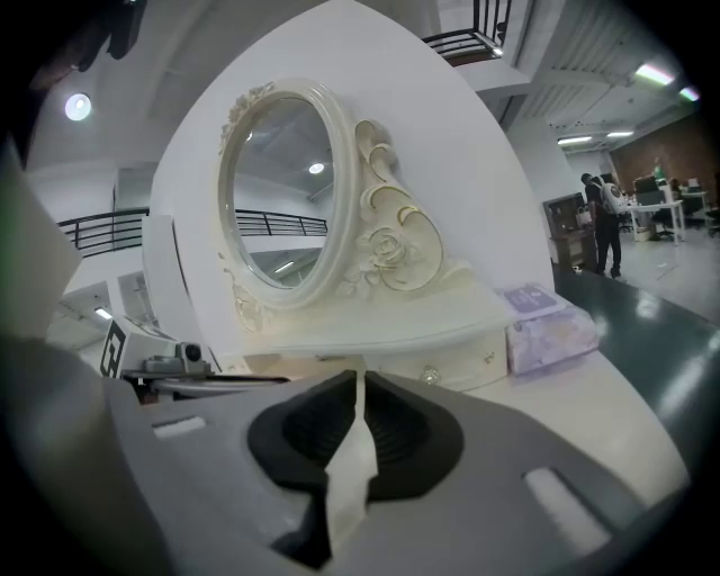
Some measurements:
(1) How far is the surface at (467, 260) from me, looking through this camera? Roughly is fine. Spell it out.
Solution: Twenty-four centimetres.
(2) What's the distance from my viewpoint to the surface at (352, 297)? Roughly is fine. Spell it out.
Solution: Thirty-three centimetres.
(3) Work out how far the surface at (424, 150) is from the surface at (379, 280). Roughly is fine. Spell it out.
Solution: Twenty-four centimetres.
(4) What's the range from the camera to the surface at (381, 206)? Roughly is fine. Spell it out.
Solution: Twenty-six centimetres.
